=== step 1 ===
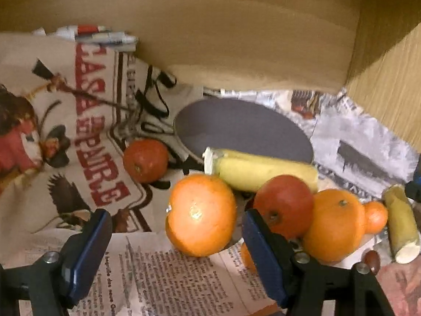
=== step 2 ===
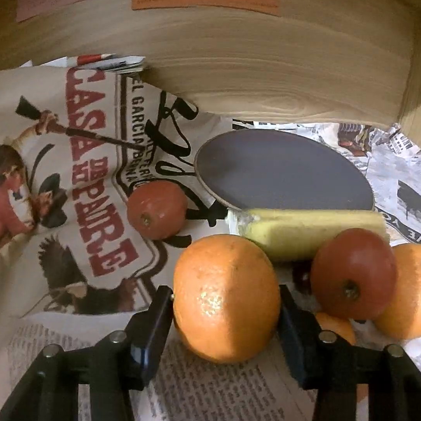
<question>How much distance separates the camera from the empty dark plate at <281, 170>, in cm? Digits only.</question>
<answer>26.0</answer>
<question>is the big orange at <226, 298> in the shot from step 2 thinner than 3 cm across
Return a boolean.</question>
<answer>False</answer>
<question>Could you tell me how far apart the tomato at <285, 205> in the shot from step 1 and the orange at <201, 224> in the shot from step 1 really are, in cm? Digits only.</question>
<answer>5.9</answer>
